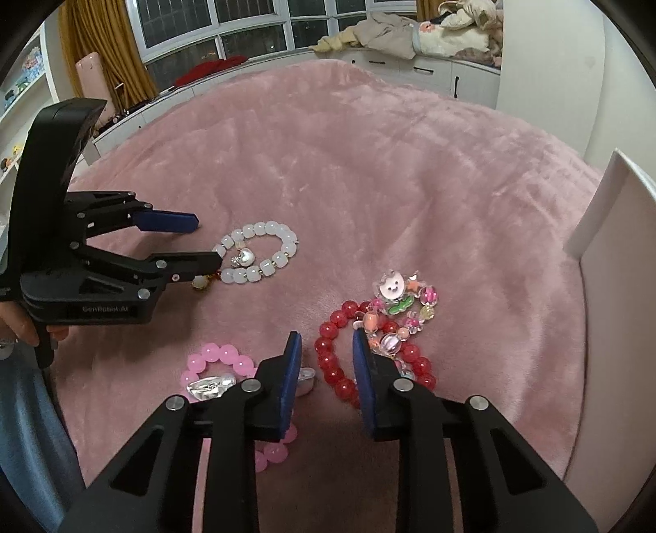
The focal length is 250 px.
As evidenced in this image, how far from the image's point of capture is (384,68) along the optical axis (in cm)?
119.1

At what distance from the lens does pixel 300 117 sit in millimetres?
302

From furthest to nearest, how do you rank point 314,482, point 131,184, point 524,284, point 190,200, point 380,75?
point 380,75 → point 131,184 → point 190,200 → point 524,284 → point 314,482

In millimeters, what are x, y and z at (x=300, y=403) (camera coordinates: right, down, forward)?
(-14, 69, 113)

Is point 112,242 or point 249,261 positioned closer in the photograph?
point 249,261

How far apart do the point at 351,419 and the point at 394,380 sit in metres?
0.042

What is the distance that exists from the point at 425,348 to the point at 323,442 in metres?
0.070

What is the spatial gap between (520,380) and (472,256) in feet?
0.275

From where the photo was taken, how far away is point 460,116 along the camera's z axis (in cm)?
28.3

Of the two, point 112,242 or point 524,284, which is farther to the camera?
point 112,242

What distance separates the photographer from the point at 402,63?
107.7 cm

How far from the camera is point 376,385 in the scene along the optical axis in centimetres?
7.9

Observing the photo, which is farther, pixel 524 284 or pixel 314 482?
pixel 524 284

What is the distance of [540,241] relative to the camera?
138 mm

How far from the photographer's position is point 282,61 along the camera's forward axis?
131.8 cm

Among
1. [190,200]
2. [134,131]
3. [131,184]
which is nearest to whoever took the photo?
[190,200]

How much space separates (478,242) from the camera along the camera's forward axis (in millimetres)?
149

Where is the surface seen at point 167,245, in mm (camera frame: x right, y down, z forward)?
(-145, -20, 195)

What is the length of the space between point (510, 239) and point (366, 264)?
0.108 meters

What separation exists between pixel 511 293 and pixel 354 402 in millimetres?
112

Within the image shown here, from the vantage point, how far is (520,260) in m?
0.133

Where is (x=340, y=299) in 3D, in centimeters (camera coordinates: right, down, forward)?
(0.7, 1.9, 14.5)

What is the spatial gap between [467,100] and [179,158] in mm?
1343
